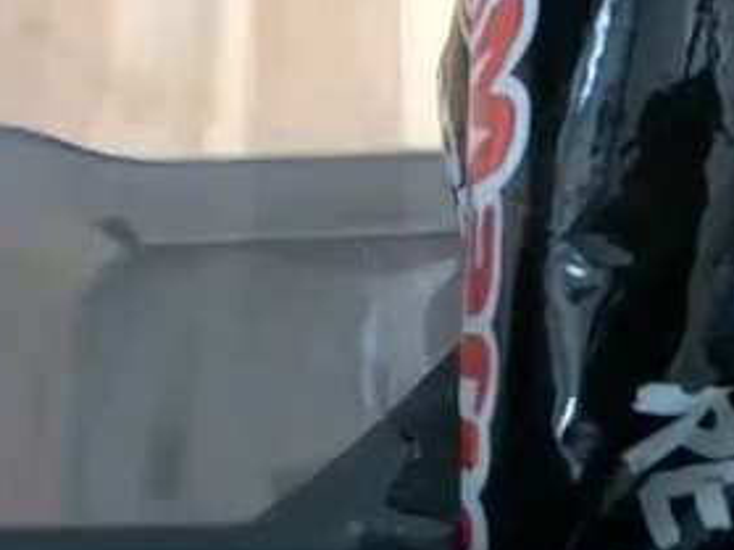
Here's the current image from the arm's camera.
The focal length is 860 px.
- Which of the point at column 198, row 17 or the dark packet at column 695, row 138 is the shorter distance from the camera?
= dark packet at column 695, row 138
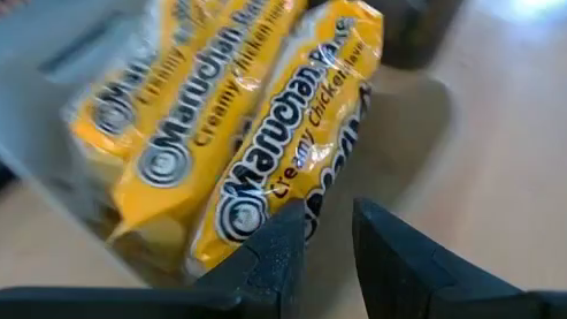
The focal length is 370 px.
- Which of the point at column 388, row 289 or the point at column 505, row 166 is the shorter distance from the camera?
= point at column 388, row 289
